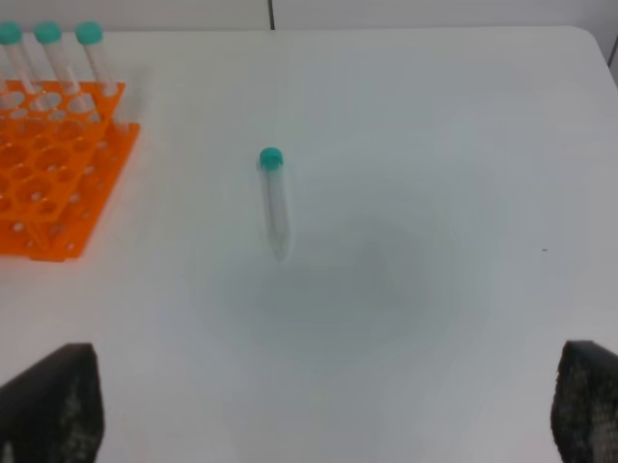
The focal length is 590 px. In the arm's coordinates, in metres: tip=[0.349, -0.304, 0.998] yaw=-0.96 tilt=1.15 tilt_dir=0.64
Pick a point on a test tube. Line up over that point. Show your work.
Test tube: at (275, 207)
Where the gripper would land: below the picture
Gap right in the picture ~ -0.035 m
Gap up in the picture ~ 0.300 m
Picture right, in the arm's axes = (cos(yaw), sin(yaw)) = (cos(-0.96), sin(-0.96)) = (0.574, -0.819)
Picture up, in the arm's axes = (-sin(yaw), cos(yaw)) = (0.819, 0.574)
Move = gap right * picture right + gap up * picture up = -0.035 * (0.574, -0.819) + 0.300 * (0.819, 0.574) = (0.226, 0.201) m
Target = tip + move = (0.349, -0.304) + (0.226, 0.201) = (0.575, -0.103) m
Length of the move = sqrt(0.226**2 + 0.201**2) = 0.302 m
Lined up already (within 0.02 m)? 0.302 >= 0.02, so no
